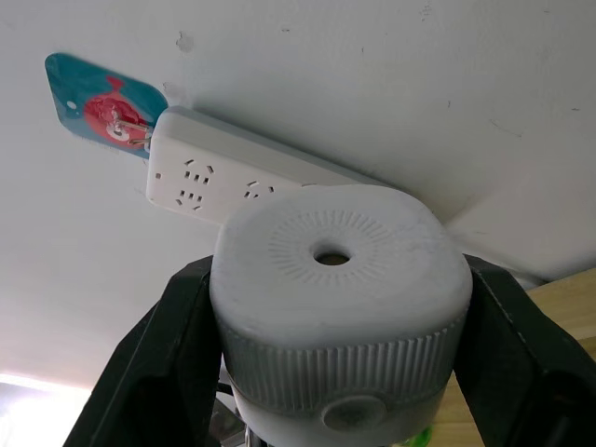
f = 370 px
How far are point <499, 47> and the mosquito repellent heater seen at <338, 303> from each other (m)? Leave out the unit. 0.189
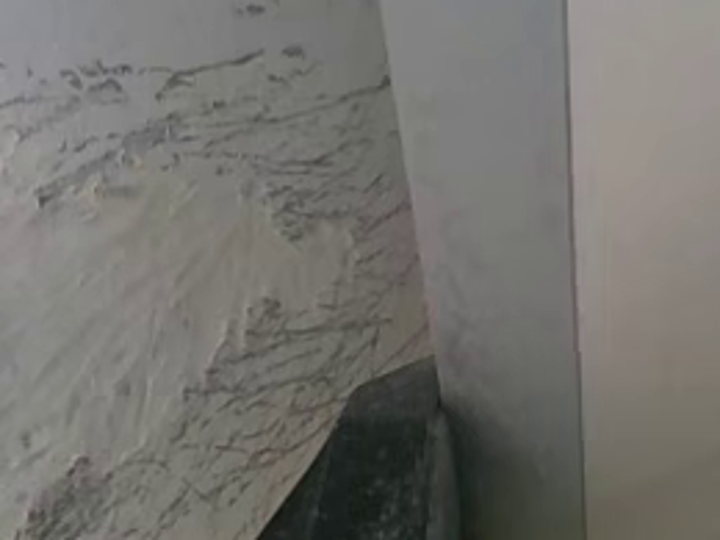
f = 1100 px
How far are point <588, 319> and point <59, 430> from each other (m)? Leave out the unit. 0.048
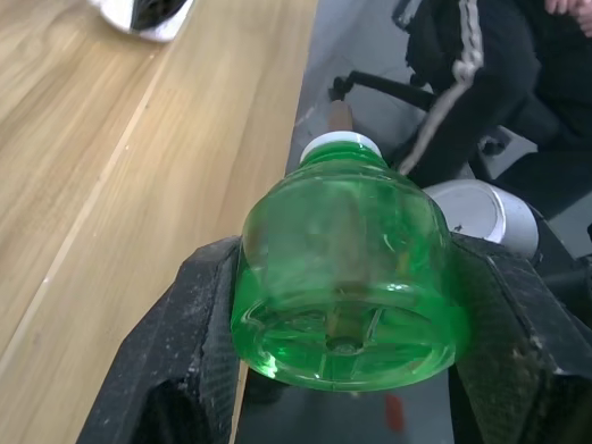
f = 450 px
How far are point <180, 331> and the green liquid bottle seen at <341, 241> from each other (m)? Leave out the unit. 0.030
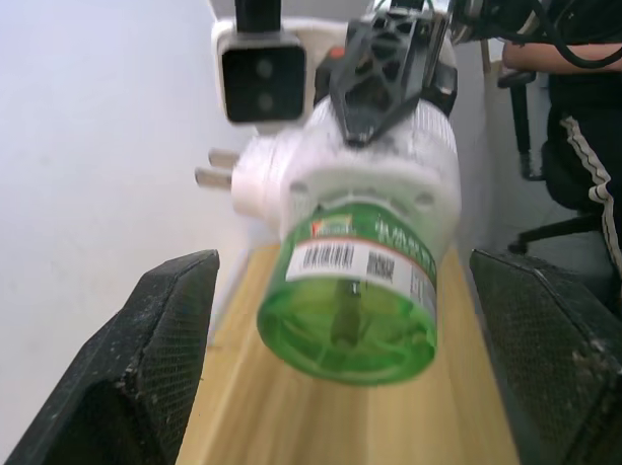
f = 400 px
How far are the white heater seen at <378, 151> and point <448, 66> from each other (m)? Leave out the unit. 0.088
